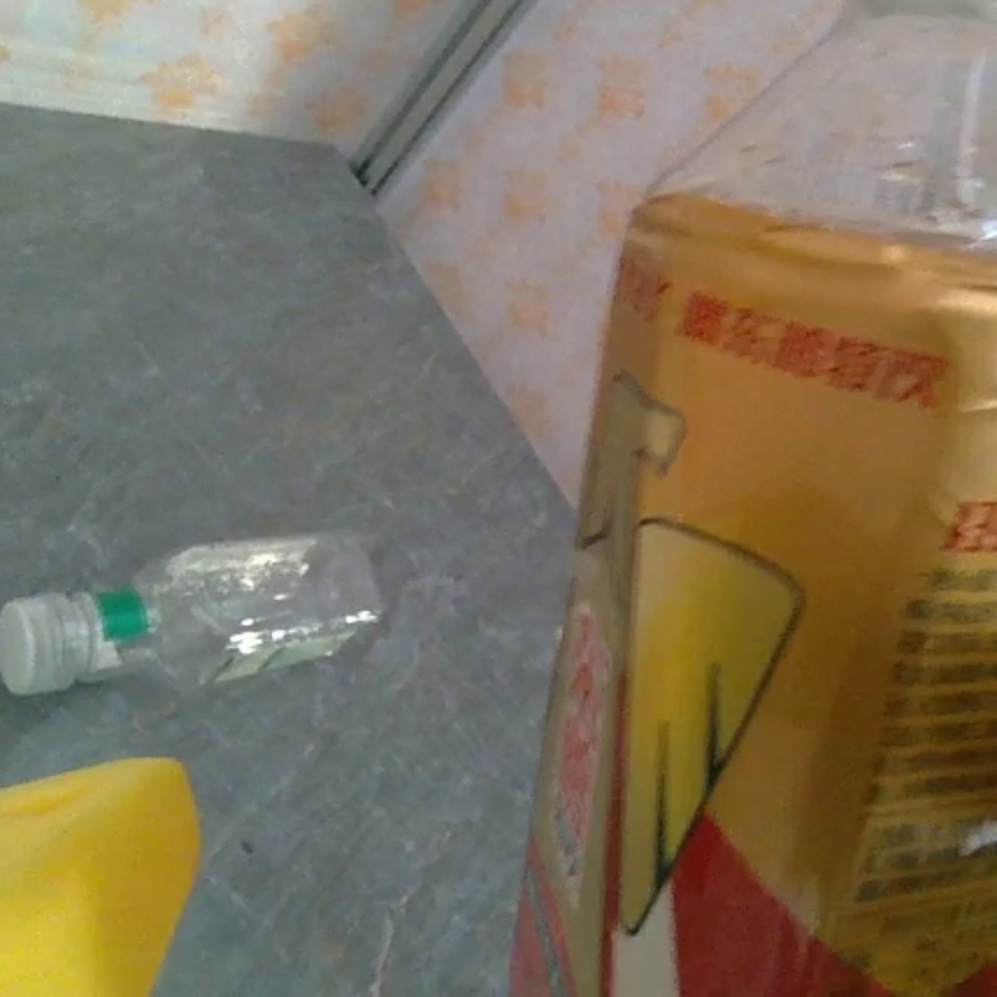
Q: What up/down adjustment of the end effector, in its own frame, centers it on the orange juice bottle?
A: 4.6 cm up
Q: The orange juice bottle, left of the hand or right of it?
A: right
